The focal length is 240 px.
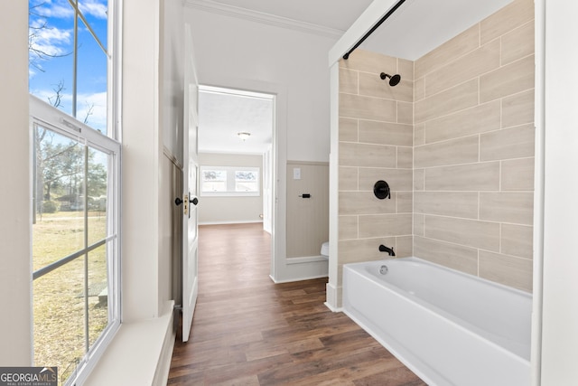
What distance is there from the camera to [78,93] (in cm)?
71

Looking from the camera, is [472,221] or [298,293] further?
[298,293]

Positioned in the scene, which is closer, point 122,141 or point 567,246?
point 567,246

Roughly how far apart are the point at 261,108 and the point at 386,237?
2.85 metres

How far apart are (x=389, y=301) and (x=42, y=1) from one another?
1890 millimetres

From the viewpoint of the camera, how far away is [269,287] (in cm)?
238

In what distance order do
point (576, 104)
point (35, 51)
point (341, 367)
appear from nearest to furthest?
point (35, 51) < point (576, 104) < point (341, 367)

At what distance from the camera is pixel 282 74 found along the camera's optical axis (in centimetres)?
254

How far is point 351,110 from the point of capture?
1.99m

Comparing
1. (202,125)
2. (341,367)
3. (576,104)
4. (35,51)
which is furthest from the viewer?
(202,125)

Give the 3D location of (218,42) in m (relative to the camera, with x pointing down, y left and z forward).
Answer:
(-1.49, 0.70, 2.33)

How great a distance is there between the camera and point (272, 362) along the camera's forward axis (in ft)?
4.40

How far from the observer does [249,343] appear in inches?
59.5

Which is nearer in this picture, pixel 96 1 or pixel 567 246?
pixel 567 246

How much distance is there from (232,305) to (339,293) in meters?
0.90

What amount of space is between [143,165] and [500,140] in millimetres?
2124

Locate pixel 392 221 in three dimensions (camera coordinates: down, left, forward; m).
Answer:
(0.26, -0.94, 2.15)

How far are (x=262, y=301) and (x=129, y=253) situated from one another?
4.42ft

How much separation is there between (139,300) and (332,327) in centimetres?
127

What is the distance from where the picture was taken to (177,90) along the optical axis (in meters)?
1.75

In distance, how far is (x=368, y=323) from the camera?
166cm

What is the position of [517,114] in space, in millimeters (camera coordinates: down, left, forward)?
(-493, -1432, 1481)

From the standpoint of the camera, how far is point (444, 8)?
6.81ft
